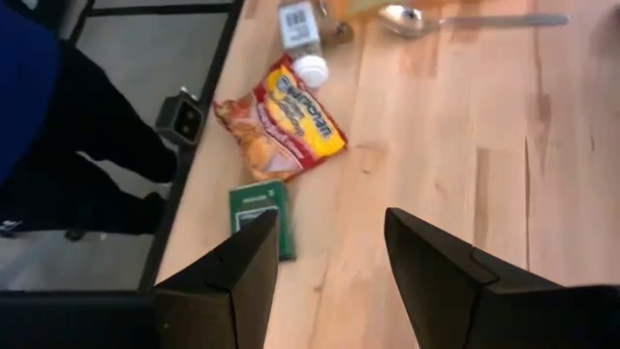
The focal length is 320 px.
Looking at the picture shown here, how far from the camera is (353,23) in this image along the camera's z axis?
40.6cm

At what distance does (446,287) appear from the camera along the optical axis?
0.074m

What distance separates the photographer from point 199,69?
156.3 cm

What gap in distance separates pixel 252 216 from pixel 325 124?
0.394 feet

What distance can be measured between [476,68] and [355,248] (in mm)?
239

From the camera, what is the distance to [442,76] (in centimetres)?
35.3

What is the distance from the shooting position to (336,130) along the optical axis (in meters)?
0.333

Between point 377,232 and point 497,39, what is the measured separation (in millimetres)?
258

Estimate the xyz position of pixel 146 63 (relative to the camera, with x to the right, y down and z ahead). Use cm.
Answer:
(-86.1, -58.0, 166.4)

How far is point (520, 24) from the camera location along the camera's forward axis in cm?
35.1

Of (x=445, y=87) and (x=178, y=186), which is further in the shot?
(x=178, y=186)

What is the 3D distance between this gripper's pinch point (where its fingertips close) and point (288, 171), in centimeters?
22.3

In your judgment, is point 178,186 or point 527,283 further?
point 178,186

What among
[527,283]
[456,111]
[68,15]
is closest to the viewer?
[527,283]

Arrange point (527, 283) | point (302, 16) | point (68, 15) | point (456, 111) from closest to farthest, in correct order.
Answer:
1. point (527, 283)
2. point (456, 111)
3. point (302, 16)
4. point (68, 15)

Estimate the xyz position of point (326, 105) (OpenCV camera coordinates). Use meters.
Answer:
(0.022, -0.080, 0.374)

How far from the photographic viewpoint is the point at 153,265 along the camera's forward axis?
357 millimetres

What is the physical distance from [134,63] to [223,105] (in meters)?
1.648

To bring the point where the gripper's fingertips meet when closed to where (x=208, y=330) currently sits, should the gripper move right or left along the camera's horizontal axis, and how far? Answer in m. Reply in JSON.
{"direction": "left", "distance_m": 0.026}

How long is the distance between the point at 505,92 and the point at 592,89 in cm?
7.7

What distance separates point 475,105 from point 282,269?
10.45 inches

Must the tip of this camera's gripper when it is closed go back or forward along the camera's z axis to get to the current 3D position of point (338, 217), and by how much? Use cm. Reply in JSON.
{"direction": "forward", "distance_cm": 21.7}

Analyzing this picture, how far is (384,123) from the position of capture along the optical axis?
349 mm

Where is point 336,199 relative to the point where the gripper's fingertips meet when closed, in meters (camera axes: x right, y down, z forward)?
(0.019, 0.009, 0.224)

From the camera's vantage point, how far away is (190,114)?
37.5cm

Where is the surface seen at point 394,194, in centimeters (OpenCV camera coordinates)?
(8.7, 2.2, 32.1)

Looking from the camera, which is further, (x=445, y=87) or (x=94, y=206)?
(x=94, y=206)
